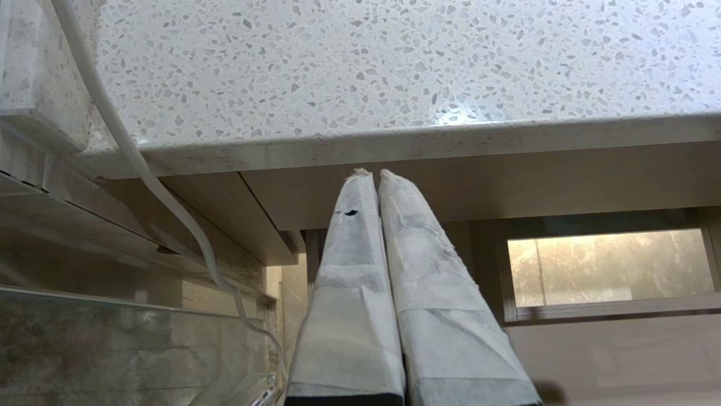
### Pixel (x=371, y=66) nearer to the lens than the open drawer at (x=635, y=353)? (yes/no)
Yes

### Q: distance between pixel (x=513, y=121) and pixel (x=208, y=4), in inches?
Taking depth into account, pixel (x=513, y=121) and pixel (x=208, y=4) are 6.3 inches apart.

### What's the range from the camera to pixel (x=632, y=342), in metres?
Along the camera's viewing axis, pixel (x=632, y=342) is 0.781 metres out.

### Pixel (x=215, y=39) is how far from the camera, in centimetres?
The distance from the camera to pixel (x=215, y=39) is 22.7 centimetres.

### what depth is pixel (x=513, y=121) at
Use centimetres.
In camera coordinates, pixel (x=513, y=121) has a depth of 22.2 centimetres.

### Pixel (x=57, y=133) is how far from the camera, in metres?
The camera sees pixel (x=57, y=133) at a depth of 0.199 metres.

